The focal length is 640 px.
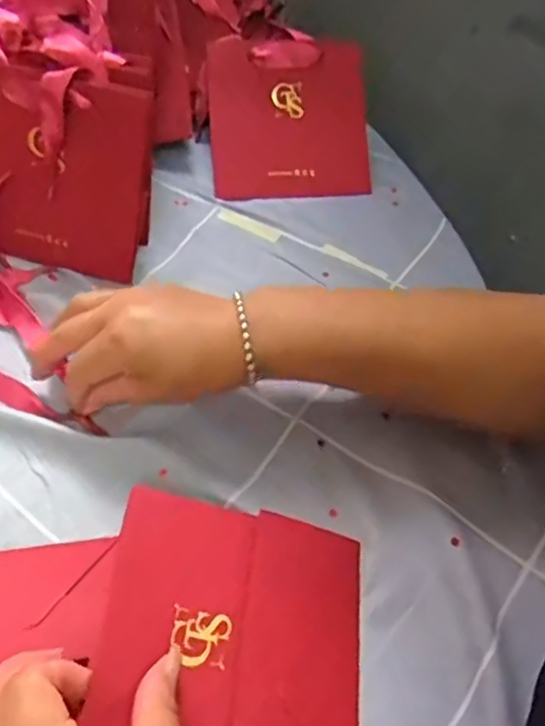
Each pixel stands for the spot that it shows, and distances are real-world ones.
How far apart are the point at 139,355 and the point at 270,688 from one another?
0.187 metres

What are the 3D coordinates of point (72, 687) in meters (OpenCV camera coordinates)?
(-0.085, 0.139, 0.273)

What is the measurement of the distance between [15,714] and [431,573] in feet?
0.750

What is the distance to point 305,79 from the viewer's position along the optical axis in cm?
57.1

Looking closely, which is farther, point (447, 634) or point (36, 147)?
point (36, 147)

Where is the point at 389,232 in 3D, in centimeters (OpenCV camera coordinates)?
(9.9, -11.0, 54.4)

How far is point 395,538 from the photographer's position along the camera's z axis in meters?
0.382

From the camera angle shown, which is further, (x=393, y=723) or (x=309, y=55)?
(x=309, y=55)

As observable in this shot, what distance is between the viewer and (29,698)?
0.248m

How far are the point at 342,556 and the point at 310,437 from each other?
0.267 ft

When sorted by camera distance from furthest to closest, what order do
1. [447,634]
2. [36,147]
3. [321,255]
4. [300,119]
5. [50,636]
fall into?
[300,119], [321,255], [36,147], [447,634], [50,636]

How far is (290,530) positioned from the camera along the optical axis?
0.363m

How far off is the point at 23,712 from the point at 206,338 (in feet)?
0.656

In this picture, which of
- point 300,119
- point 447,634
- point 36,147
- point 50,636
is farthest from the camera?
point 300,119

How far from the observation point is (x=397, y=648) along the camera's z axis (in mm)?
354

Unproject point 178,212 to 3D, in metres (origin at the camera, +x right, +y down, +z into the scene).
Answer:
(-0.081, -0.128, 0.546)

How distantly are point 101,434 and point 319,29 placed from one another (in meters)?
0.470

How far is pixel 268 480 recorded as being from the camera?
1.317ft

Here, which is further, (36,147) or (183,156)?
(183,156)

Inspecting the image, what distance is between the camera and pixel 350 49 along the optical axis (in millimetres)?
569

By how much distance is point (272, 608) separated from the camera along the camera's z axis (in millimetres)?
338

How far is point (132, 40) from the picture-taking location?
50.7cm

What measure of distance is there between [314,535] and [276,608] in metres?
0.048
